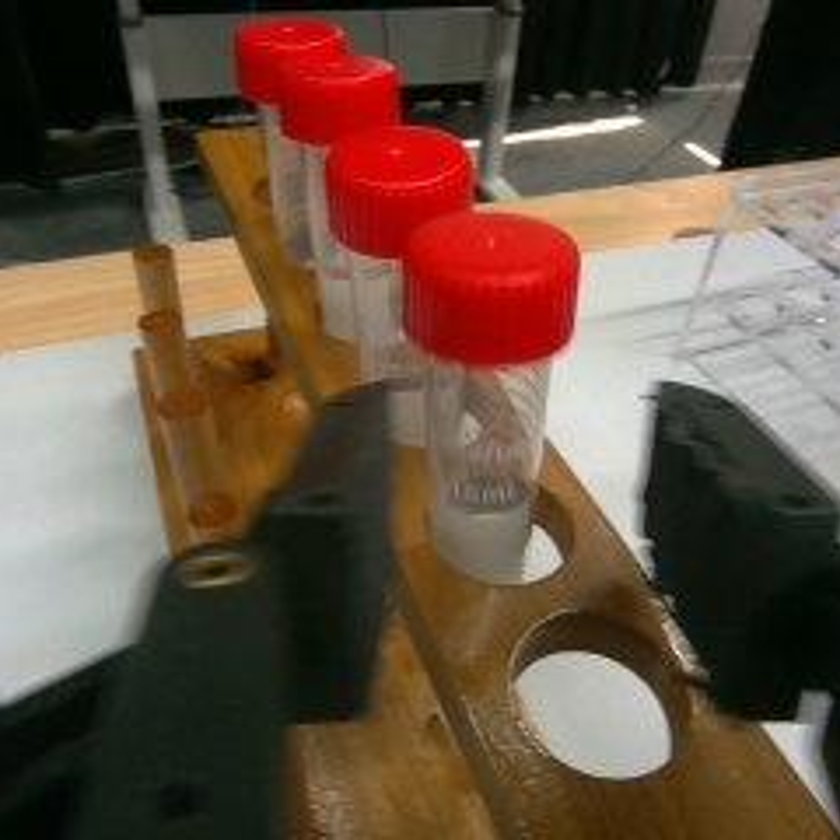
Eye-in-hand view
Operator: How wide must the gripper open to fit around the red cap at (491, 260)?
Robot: 0.019 metres
